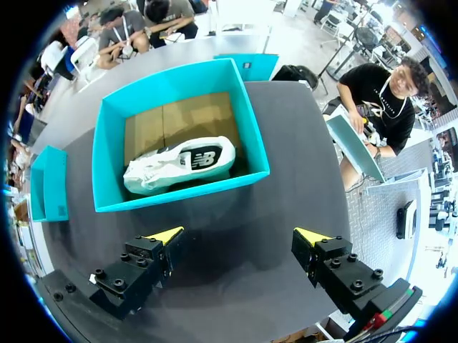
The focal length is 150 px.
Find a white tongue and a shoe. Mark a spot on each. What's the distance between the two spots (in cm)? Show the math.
White tongue: pixel (184, 156), depth ≈ 28.6 cm
Shoe: pixel (207, 157), depth ≈ 32.8 cm
Gap across the image ≈ 3.9 cm
Depth gap = 32.8 - 28.6 = 4.2 cm
Total distance = sqrt(gap across the image^2 + depth gap^2) = sqrt(3.9^2 + 4.2^2) = 5.7 cm
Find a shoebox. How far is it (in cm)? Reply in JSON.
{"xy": [177, 105], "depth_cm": 39.2}
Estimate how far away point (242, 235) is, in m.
0.369
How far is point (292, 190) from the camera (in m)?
0.400
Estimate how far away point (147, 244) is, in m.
0.069
